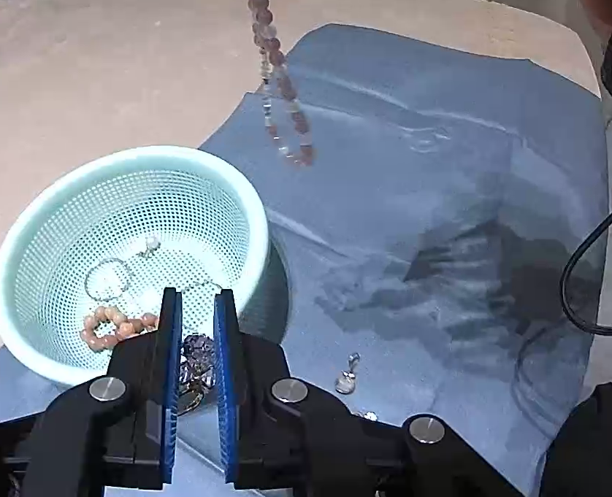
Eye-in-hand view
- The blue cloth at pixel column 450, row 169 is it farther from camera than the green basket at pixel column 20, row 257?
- Yes
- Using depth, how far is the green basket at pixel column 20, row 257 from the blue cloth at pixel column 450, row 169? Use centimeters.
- 38.6 cm
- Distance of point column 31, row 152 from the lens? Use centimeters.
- 46.9 cm
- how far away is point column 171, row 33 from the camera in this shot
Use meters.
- 0.630 m
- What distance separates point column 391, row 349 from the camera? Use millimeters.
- 318 mm
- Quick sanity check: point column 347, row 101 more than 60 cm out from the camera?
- No
